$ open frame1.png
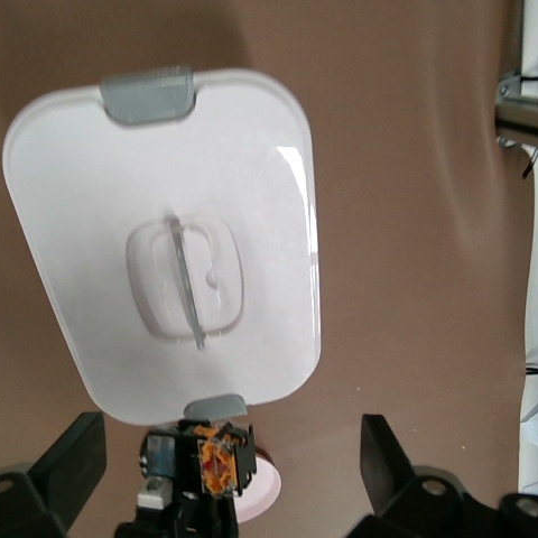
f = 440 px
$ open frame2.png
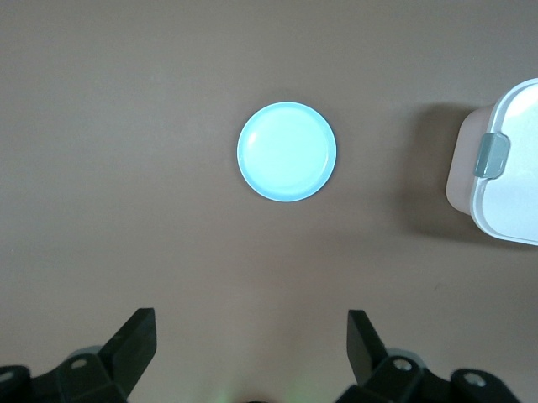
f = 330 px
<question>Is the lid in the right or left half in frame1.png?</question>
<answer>left</answer>
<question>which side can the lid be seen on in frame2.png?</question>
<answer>right</answer>
